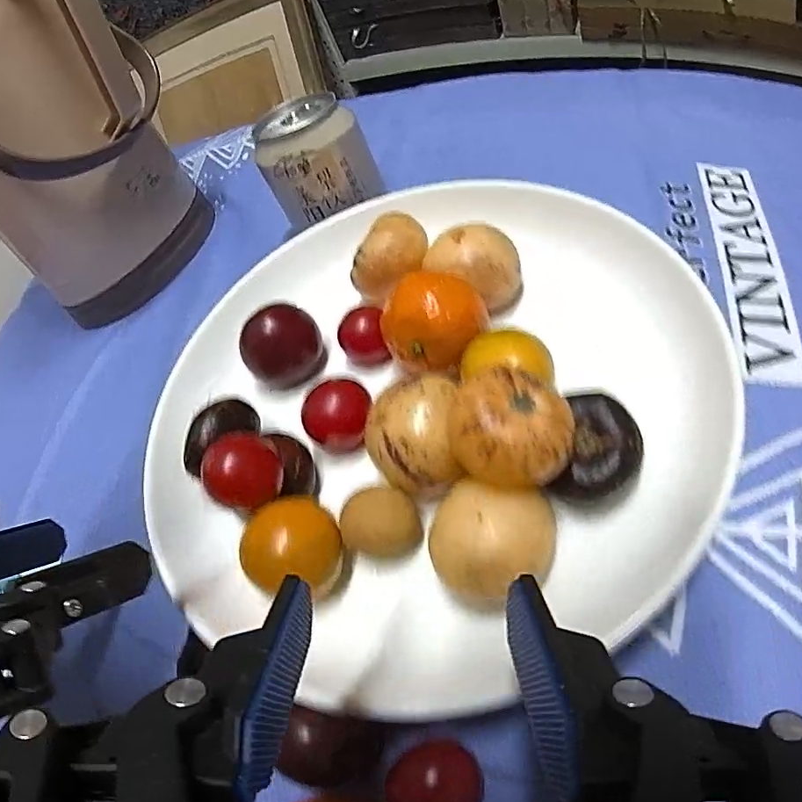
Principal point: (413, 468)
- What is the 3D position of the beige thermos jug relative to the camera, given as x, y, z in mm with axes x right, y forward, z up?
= -243, 222, 216
